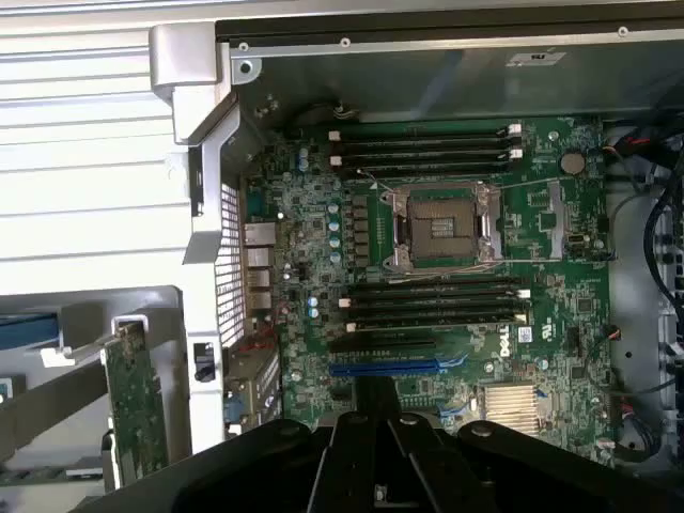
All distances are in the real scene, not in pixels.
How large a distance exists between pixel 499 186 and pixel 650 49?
0.450 ft

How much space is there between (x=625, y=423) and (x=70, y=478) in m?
0.476

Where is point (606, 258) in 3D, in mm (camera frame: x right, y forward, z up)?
(222, 350, 3)

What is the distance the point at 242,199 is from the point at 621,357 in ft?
1.168

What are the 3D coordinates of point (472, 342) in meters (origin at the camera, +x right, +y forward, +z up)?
(0.112, 0.357, -0.069)

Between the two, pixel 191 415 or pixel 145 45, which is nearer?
pixel 191 415

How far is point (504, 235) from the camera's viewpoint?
354 millimetres

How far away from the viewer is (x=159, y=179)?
0.378 m

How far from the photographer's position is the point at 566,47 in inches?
9.02

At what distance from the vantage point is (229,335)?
27.3cm

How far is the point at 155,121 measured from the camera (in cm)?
37.6

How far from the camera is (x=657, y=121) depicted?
35.7 centimetres

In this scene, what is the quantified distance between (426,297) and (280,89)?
7.78 inches

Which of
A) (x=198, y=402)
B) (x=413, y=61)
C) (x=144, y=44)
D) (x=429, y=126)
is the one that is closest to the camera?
(x=198, y=402)

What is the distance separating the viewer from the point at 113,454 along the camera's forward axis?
296 mm

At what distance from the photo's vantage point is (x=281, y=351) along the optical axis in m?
0.358

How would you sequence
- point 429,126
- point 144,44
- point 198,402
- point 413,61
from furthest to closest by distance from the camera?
point 144,44 → point 429,126 → point 413,61 → point 198,402

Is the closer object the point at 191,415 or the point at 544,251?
the point at 191,415

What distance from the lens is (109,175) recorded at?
37.9 centimetres

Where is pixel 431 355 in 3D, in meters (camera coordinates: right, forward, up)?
(0.076, 0.357, -0.080)

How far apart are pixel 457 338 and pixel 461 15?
0.242 meters

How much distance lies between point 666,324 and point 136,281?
1.558ft

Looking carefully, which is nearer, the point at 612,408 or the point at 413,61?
the point at 413,61
